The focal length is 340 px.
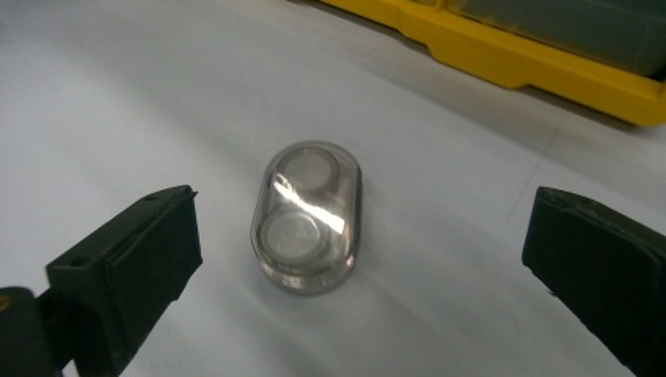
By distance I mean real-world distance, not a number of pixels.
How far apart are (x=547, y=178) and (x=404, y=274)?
0.292ft

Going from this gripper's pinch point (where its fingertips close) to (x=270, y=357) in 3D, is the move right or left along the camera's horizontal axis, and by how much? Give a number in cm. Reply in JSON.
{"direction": "left", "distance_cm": 3.0}

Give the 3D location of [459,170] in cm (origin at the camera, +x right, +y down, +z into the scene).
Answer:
(6.1, -0.9, 16.4)

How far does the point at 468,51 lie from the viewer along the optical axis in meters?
0.199

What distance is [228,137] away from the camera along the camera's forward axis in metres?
0.176

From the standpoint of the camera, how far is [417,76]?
0.208 metres

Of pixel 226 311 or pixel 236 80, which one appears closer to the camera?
pixel 226 311

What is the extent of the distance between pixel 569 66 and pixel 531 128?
35 mm

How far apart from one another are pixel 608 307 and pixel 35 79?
28.3 cm

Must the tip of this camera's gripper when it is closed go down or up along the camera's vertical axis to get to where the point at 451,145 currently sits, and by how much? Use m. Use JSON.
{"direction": "up", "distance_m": 0.028}

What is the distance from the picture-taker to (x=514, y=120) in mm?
186

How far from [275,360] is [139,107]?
0.505 feet

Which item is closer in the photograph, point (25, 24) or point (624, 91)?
point (624, 91)

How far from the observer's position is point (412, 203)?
15.3 centimetres

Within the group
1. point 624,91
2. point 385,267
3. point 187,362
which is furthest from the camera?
point 624,91

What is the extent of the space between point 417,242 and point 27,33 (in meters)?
0.287

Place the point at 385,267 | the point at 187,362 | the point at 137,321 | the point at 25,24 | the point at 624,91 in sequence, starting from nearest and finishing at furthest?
the point at 137,321 → the point at 187,362 → the point at 385,267 → the point at 624,91 → the point at 25,24

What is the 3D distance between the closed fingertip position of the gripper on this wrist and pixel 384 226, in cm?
3.7

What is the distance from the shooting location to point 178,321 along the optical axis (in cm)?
12.1

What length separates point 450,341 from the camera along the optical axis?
0.388 feet

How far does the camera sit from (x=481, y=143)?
17.5 cm

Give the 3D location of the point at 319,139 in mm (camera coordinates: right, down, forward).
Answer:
(-7, -25, 176)

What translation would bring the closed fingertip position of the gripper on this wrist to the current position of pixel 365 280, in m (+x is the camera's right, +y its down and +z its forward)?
(0.004, 0.029, 0.019)

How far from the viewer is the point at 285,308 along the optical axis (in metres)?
0.125

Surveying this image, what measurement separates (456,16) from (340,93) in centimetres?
8.3

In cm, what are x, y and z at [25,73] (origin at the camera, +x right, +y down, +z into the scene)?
(-18.6, -7.0, 20.6)

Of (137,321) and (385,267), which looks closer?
(137,321)
